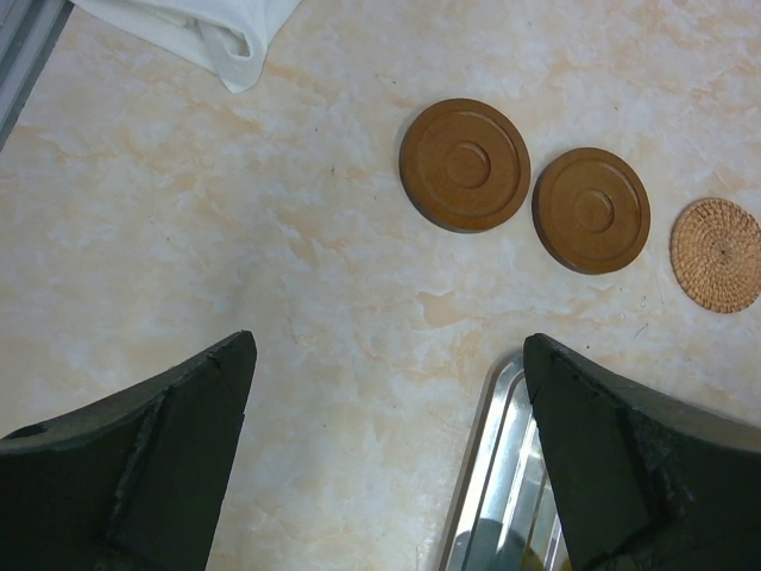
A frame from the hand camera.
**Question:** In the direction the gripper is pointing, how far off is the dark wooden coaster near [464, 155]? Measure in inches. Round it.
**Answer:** Around 9 in

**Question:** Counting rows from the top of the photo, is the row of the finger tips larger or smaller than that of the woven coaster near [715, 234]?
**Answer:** Larger

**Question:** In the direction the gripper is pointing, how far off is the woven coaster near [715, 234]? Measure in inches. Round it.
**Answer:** Around 9 in

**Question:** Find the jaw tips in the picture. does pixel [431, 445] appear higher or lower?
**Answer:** Lower

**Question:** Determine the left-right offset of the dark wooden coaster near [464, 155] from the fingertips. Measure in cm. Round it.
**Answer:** 6 cm to the right

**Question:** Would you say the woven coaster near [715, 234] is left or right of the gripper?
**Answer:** Right

